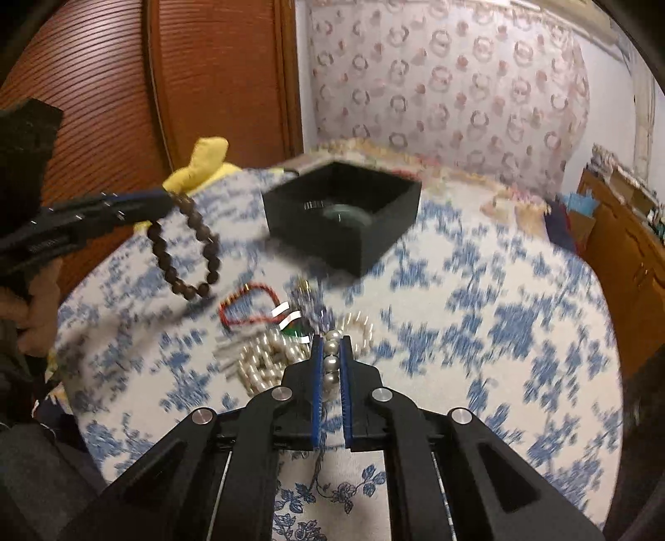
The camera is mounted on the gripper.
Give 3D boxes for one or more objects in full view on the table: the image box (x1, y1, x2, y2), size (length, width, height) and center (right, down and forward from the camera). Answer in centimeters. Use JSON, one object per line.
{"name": "silver jewelry", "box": [290, 277, 335, 334], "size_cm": [7.0, 2.8, 1.7], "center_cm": [-1.8, 2.6, 20.8]}

